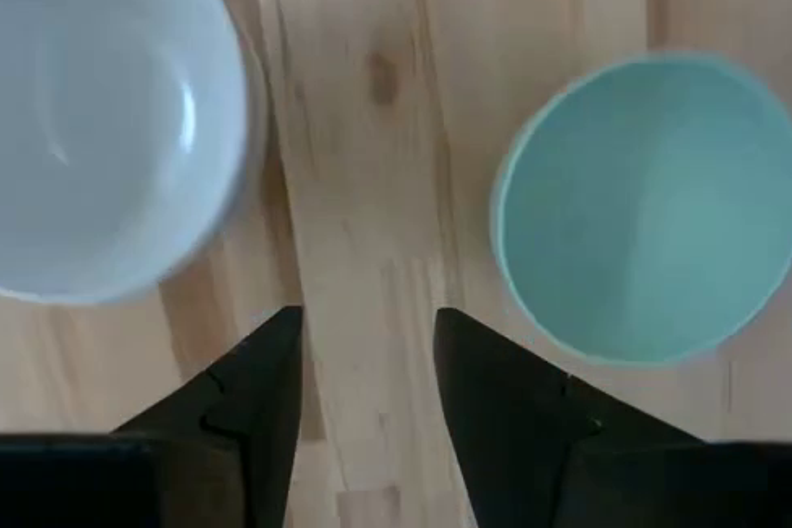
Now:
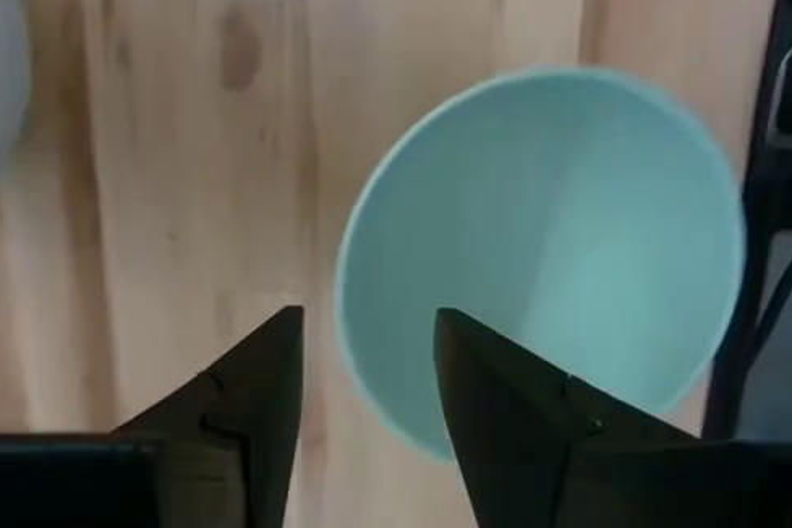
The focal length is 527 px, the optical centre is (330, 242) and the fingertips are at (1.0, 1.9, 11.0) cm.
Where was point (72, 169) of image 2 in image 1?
[269, 188]
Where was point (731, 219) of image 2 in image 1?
out of view
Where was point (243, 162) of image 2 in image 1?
[393, 163]
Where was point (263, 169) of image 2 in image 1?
[408, 166]
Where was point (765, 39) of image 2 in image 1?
out of view
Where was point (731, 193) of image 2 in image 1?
out of view
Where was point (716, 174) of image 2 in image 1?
[785, 132]
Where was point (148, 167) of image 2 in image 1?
[323, 177]
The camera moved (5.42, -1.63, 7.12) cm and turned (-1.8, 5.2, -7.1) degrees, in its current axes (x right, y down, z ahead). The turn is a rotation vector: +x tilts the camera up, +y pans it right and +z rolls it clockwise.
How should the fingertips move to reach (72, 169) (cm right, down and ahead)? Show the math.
Same point in image 1: (269, 188)
Lens distortion: small
Corrected for the turn = (269, 188) rotated by (1.8, -5.2, 7.1) degrees = (228, 160)
Disparity in x = 228 − 72 = 156 px
Pixels from centre = 228 − 330 = -102 px
Depth = (focal length × move right − pixels from centre × move ahead) ÷ disparity = (527 × 5.42 − (-102) × 7.12) ÷ 156 = (2856.34 − (-726.24)) ÷ 156 = 3582.58 ÷ 156 = 23.0 cm
Right of the camera = (x − centre x) × depth ÷ focal length = (72 − 330) × 23.0 ÷ 527 = -11.3 cm
Down from the camera = (y − centre y) × depth ÷ focal length = (169 − 242) × 23.0 ÷ 527 = -3.2 cm
Offset = (right, down, depth) − fingertips = (-11.3, -3.2, 23.0) − (1.0, 1.9, 11.0) = (-12.3, -5.1, 12.0) cm
Between the fingers? no
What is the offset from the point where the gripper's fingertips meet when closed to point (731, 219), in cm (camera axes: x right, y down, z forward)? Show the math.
Same point in image 1: out of view, so can't triangulate
Depth ≈ 21.1 cm
Right of the camera ≈ 16.3 cm
Down from the camera ≈ -1.0 cm
Offset = (right, down, depth) − fingertips = (16.3, -1.0, 21.1) − (1.0, 1.9, 11.0) = (15.3, -2.9, 10.1) cm
Between the fingers? no
